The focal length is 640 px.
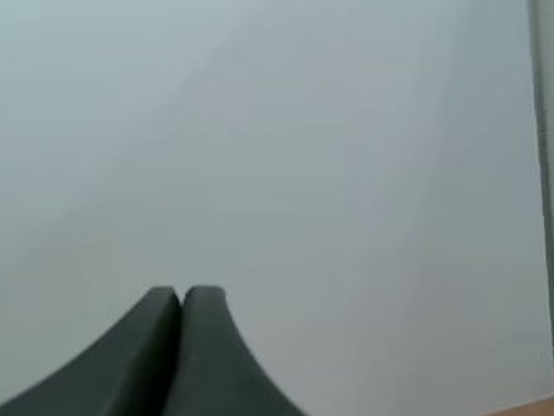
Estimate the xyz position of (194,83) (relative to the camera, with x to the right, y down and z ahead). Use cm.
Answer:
(-6.8, -10.3, 51.5)

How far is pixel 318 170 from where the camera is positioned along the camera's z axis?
1.843 ft

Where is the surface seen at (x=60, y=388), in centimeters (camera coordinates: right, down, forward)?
(-2.5, 2.1, 7.5)

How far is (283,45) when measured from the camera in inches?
20.44

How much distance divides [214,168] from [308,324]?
176 millimetres

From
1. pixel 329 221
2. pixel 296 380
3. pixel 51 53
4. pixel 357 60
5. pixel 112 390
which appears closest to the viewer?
pixel 112 390

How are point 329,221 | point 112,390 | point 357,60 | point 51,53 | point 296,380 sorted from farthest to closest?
point 296,380 > point 329,221 > point 357,60 > point 51,53 > point 112,390

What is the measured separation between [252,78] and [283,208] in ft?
0.389

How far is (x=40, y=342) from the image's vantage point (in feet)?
1.840

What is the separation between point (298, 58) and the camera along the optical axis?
52.6 cm

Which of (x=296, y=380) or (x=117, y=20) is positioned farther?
(x=296, y=380)

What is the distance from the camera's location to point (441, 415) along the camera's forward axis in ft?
2.179

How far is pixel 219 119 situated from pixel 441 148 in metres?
0.204

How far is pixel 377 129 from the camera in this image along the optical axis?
0.560 m

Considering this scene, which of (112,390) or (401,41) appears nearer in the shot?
(112,390)

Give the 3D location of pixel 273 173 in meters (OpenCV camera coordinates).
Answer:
(-0.003, -0.031, 0.554)

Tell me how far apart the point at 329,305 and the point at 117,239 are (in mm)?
204

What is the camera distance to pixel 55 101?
19.54 inches

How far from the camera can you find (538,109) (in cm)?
58.6

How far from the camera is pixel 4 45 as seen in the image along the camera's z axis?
0.474m

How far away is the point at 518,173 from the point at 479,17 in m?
0.154

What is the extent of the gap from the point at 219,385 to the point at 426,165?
52.5cm

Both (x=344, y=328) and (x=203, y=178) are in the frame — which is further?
(x=344, y=328)
